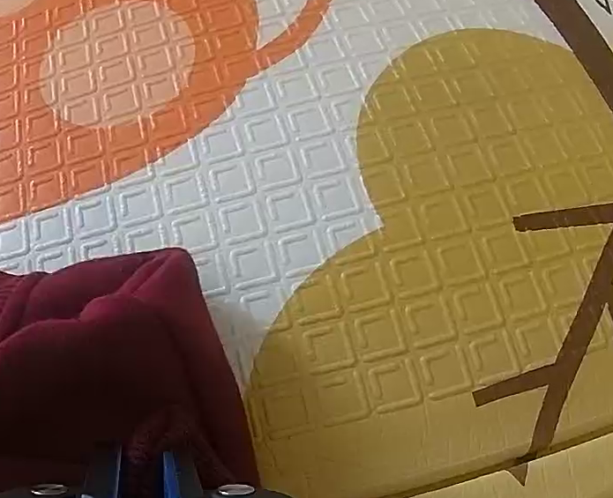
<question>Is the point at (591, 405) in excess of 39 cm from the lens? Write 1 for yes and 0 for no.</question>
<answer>0</answer>
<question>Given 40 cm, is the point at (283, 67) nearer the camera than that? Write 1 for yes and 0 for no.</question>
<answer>1</answer>
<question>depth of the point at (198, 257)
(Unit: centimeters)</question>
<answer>approximately 23.0 cm</answer>
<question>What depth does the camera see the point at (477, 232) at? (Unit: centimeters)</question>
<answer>approximately 23.4 cm</answer>
